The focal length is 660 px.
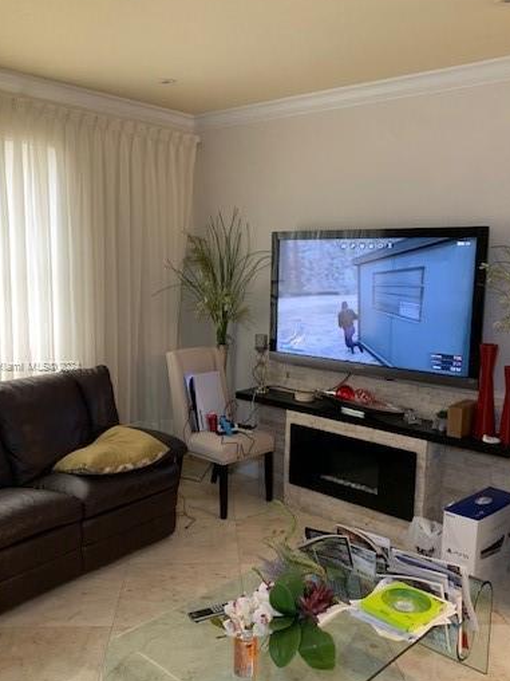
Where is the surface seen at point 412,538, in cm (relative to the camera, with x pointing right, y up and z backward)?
(82, -103, -343)

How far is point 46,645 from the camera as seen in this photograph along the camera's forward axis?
8.74 ft

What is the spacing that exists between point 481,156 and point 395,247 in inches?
25.1

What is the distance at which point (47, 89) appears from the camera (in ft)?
13.1

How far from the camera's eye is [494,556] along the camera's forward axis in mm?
3279

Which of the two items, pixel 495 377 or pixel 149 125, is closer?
pixel 495 377

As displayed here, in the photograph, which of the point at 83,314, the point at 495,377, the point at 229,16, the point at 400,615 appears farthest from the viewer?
the point at 83,314

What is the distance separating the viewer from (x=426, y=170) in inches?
149

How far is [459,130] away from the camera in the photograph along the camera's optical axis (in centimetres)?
363

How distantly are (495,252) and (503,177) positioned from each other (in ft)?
1.26

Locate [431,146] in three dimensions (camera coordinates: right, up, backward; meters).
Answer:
(0.98, 1.08, -3.74)

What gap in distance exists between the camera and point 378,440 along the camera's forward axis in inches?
146

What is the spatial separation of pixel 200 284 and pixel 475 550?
8.31 feet

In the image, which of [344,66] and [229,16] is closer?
[229,16]

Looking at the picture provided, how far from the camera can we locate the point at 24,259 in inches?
156

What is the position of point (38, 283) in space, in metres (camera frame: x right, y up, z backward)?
(-1.33, 0.35, -4.05)

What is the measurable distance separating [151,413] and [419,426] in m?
2.04

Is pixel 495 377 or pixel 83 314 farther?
pixel 83 314

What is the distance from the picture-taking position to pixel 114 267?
443 centimetres

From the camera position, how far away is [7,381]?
3.62 m

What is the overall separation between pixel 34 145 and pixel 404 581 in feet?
10.4

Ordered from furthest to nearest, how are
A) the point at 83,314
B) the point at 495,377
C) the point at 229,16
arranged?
the point at 83,314, the point at 495,377, the point at 229,16

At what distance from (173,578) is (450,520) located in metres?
1.39
